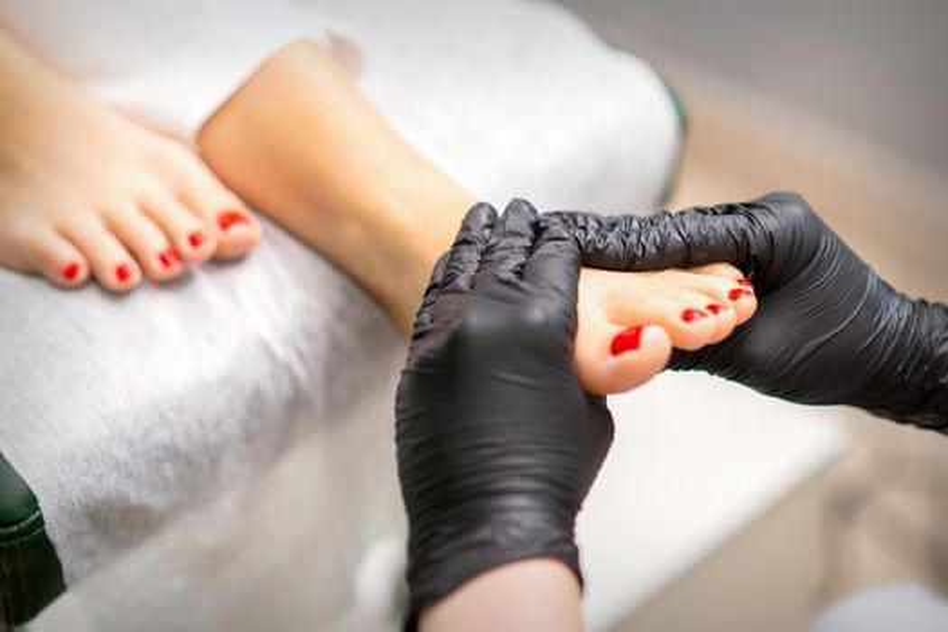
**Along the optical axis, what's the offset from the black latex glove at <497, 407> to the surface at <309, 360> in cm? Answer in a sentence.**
The surface at <309, 360> is farther by 12.0 centimetres.

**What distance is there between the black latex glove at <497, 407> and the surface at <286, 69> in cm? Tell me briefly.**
Approximately 27.1 centimetres.

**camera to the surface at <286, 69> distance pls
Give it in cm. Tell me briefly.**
Depth: 79.8 centimetres.

